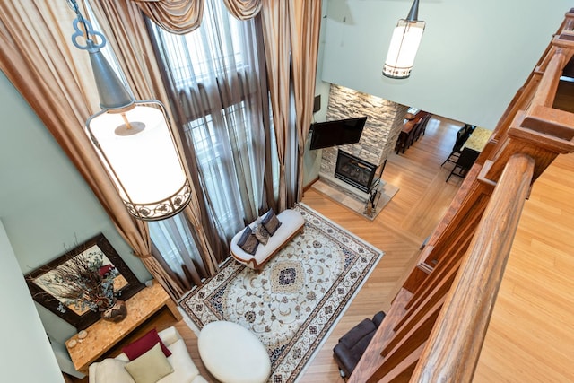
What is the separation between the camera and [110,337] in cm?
265

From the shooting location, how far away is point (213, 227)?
345 cm

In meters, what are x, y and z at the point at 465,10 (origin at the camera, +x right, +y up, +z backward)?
(1.77, 1.79, -2.58)

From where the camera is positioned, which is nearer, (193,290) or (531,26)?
(531,26)

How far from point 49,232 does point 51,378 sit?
107cm

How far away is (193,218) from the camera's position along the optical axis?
2.95m

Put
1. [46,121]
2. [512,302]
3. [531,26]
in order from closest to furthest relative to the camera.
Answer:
[512,302], [46,121], [531,26]

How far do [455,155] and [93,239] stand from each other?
6704mm

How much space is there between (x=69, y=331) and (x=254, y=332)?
74.6 inches

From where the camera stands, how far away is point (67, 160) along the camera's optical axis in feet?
6.35

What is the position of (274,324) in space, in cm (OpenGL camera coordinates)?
(-15, -167, -329)

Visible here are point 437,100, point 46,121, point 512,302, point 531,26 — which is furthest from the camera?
point 437,100

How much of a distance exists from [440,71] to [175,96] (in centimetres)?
283

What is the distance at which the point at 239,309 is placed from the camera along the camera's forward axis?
343 cm

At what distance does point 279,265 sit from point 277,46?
9.43 ft

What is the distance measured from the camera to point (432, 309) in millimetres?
738

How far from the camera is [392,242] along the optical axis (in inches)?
169

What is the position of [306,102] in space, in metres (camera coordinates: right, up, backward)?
(0.27, 1.25, -3.68)

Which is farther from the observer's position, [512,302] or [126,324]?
[126,324]

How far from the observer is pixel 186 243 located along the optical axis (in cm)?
324

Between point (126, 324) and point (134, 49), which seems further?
point (126, 324)

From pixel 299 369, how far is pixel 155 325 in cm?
184

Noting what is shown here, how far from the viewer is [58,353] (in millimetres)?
2463
